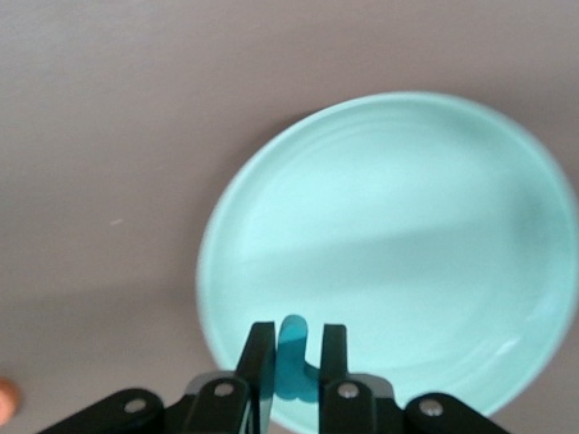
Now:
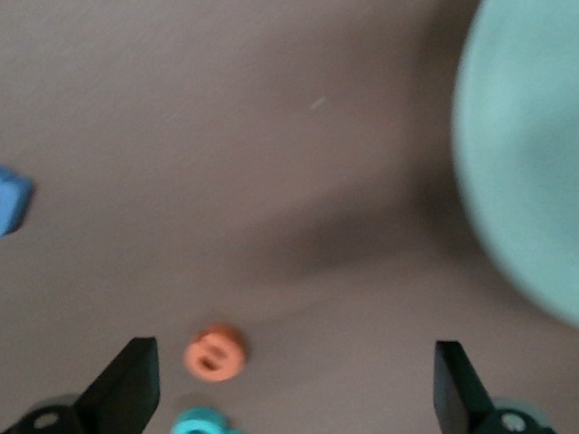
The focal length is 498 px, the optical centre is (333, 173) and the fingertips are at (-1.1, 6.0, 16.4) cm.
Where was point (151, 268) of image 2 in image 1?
out of view
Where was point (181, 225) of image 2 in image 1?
out of view
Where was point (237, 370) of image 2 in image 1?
[5, 421]
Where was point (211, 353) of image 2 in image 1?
out of view
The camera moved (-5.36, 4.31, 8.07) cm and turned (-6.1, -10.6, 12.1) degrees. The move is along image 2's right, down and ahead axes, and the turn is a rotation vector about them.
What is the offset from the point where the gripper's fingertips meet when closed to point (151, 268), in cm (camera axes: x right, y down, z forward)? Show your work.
Same point in image 1: out of view, so can't triangulate
Estimated depth: about 22.2 cm
Right of the camera = (x - centre x) * depth / focal length = (151 - 333) * 22.2 / 498 = -8.1 cm
Down from the camera = (y - centre y) * depth / focal length = (268 - 173) * 22.2 / 498 = 4.2 cm
From the fingertips = (right, down, depth) - fingertips = (-8.1, 4.2, 22.2) - (-1.1, 6.0, 16.4) = (-7.0, -1.8, 5.8) cm
Is that point where the fingertips would close? no
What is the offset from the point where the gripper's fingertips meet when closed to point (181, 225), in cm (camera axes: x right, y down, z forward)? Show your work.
Same point in image 1: out of view, so can't triangulate
Estimated depth: about 21.5 cm
Right of the camera = (x - centre x) * depth / focal length = (181 - 333) * 21.5 / 498 = -6.6 cm
Down from the camera = (y - centre y) * depth / focal length = (225 - 173) * 21.5 / 498 = 2.2 cm
From the fingertips = (right, down, depth) - fingertips = (-6.6, 2.2, 21.5) - (-1.1, 6.0, 16.4) = (-5.5, -3.8, 5.1) cm
Is that point where the fingertips would close? no
